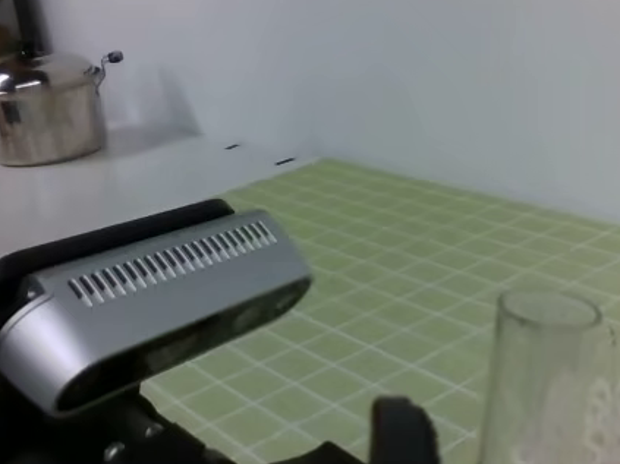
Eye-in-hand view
- Along the viewing direction, how far away is the shiny metal pot at (x=41, y=111)?
- The depth is 1.47 m.
- How far into the scene is the smooth white wall at (x=436, y=31), counting from the camera?
- Roughly 1.04 m from the viewpoint.
- The spot at (x=585, y=144) or the spot at (x=387, y=129): which one is farther away from the camera?
- Probably the spot at (x=387, y=129).
- Please compare the spot at (x=572, y=157) and the spot at (x=246, y=22) and say which is nearer to the camera.
- That would be the spot at (x=572, y=157).
- How much distance separates the camera from the spot at (x=260, y=169)?
- 1.32 m, roughly.
